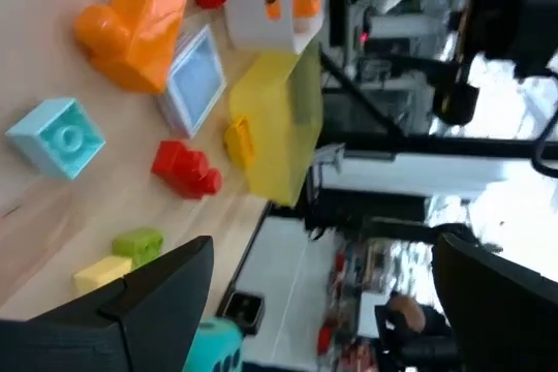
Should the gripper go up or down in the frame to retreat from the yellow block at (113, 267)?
Up.
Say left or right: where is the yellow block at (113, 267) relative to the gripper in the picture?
Left.
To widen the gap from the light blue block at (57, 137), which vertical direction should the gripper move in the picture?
Down.
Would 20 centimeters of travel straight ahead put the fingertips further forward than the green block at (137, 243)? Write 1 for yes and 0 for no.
1
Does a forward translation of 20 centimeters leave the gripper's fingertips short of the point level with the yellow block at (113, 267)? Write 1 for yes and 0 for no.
0
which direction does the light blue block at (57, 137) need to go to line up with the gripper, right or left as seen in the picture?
Right.
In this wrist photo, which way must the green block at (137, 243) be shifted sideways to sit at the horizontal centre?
Right.
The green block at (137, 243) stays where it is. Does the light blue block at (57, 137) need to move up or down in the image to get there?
Down.
